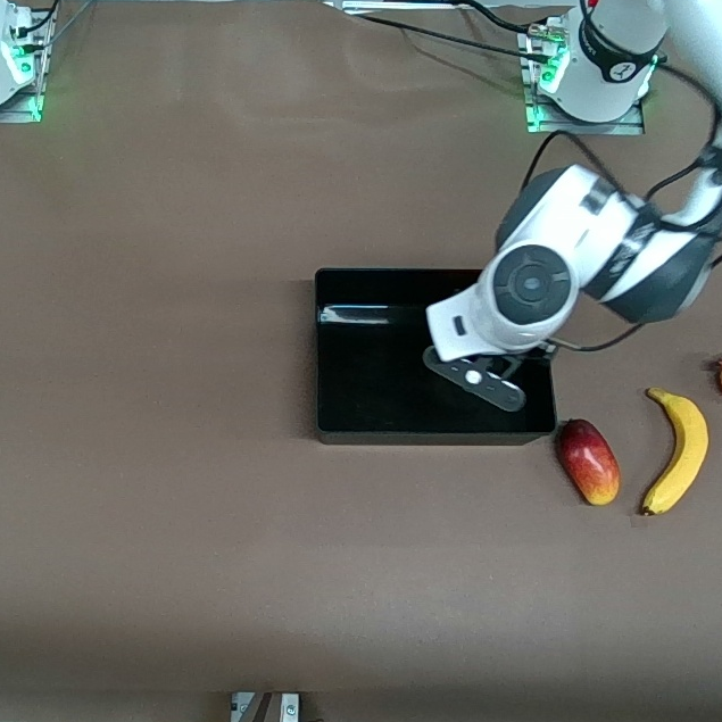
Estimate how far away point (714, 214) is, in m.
0.64
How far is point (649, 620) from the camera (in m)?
1.00
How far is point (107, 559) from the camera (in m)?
1.03
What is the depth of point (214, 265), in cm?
117.3
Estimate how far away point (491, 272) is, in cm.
65.8
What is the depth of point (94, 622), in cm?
99.9
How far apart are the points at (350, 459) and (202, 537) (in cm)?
23.7
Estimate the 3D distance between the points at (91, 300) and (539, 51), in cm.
86.5
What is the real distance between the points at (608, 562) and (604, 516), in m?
0.06
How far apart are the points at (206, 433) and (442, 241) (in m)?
0.48
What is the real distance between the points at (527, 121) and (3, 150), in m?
0.88
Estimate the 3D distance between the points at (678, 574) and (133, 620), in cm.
74.7
